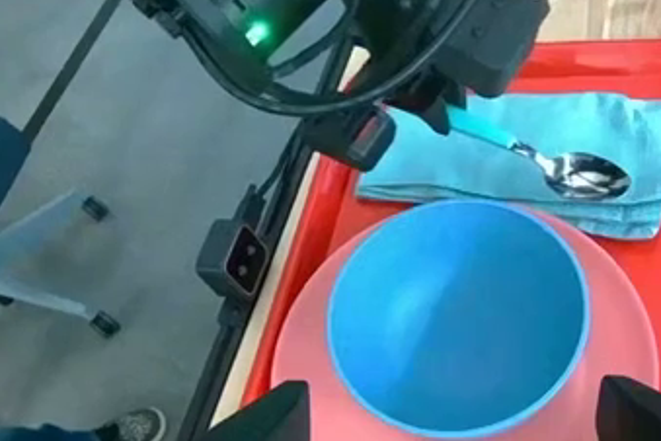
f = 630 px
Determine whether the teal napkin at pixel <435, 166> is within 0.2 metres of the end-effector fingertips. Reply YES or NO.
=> NO.
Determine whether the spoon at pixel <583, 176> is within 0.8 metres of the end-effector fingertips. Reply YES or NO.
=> YES.
